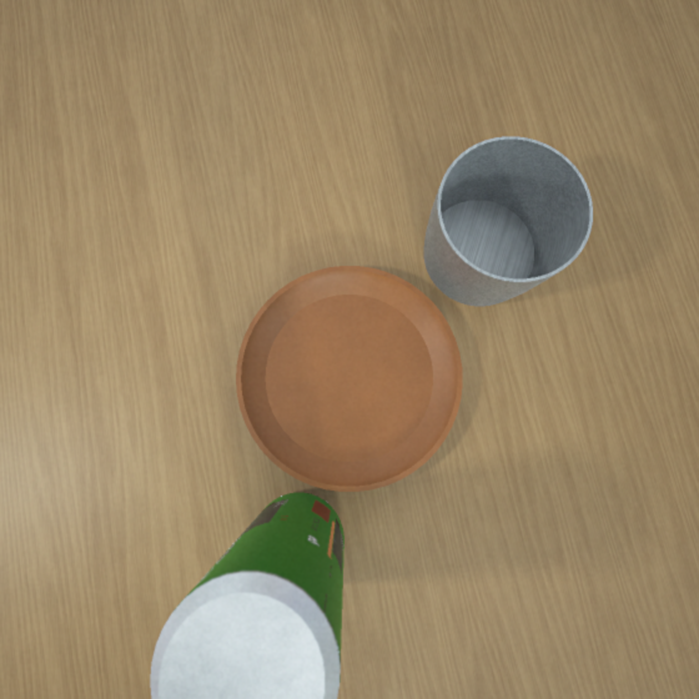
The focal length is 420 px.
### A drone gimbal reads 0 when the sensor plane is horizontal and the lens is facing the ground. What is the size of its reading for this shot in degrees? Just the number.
9

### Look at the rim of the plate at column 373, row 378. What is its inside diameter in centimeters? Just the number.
12.8

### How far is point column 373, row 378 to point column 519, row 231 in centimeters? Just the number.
13.3

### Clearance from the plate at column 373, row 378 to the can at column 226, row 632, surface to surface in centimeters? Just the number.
0.6

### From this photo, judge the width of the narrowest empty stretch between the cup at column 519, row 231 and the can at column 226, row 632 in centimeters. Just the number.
14.2

